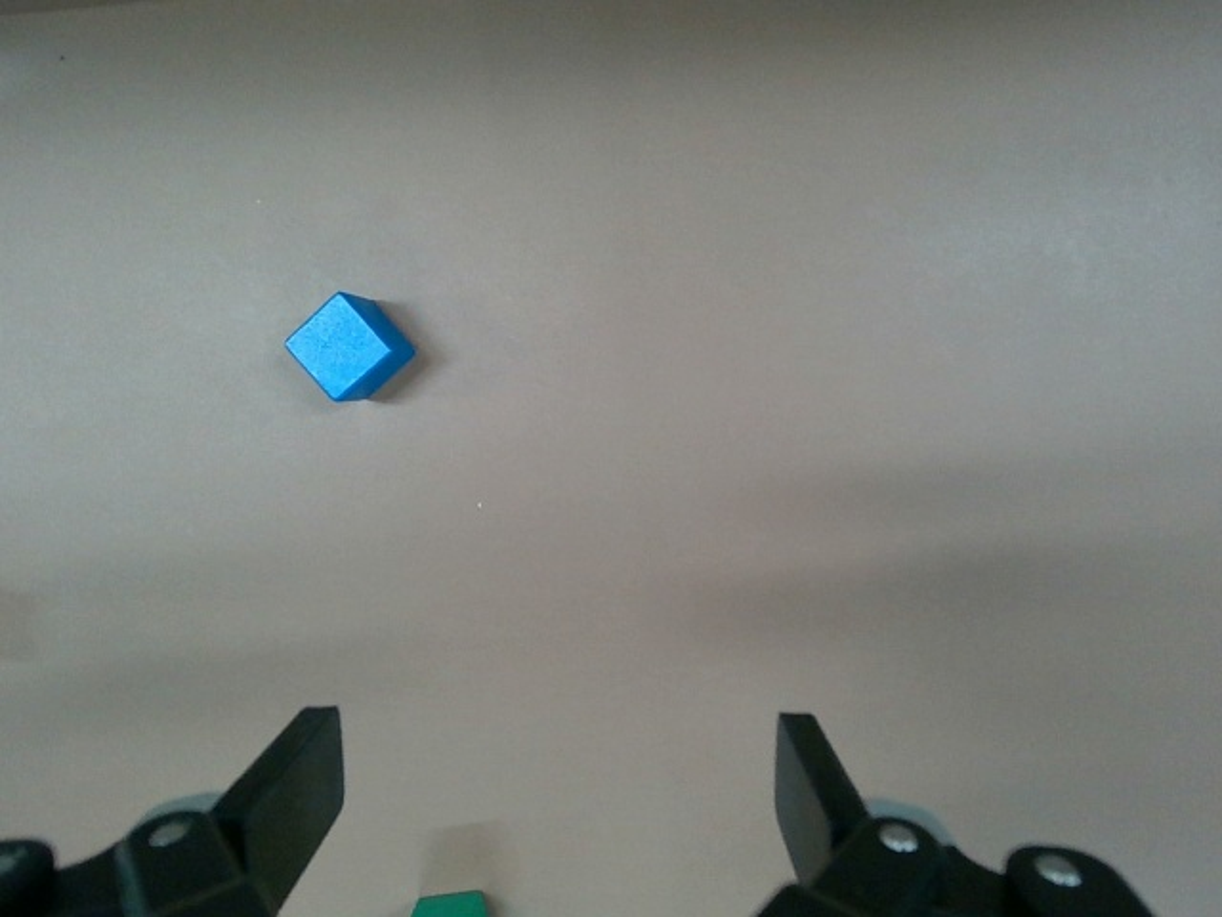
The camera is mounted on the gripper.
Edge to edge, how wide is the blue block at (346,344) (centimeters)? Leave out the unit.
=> 6.3
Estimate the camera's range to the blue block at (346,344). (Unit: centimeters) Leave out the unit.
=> 44.3
